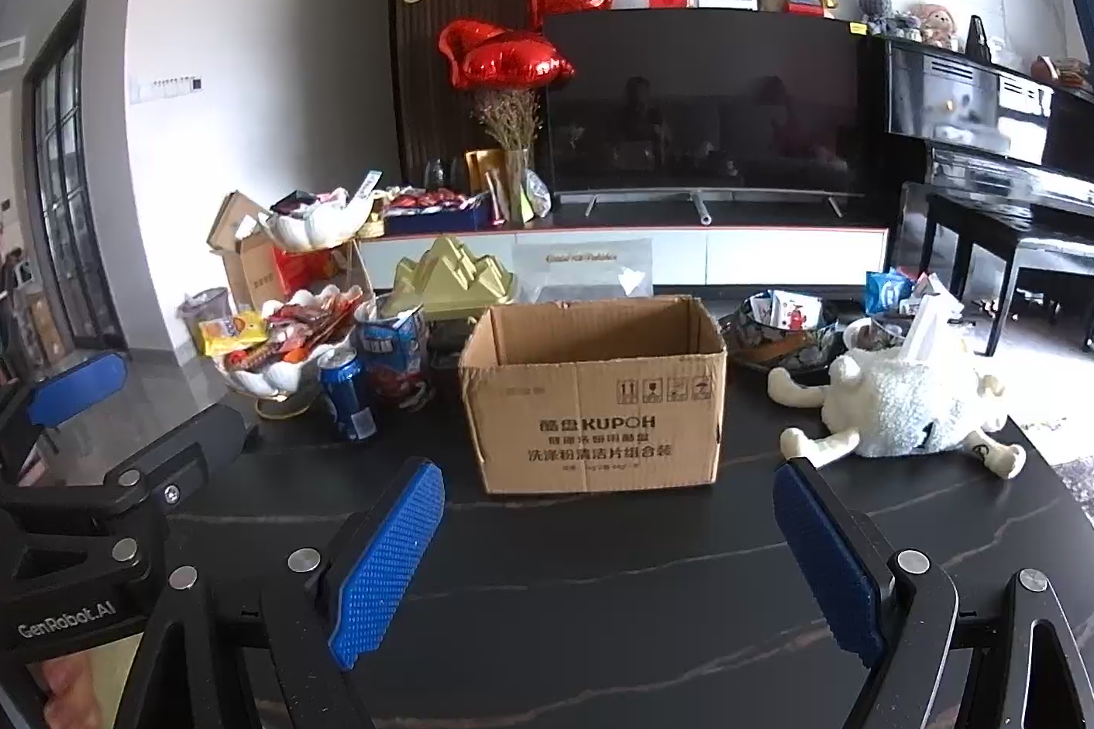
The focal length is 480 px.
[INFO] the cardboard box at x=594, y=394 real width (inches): 9.0
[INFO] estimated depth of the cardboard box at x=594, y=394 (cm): 39.8
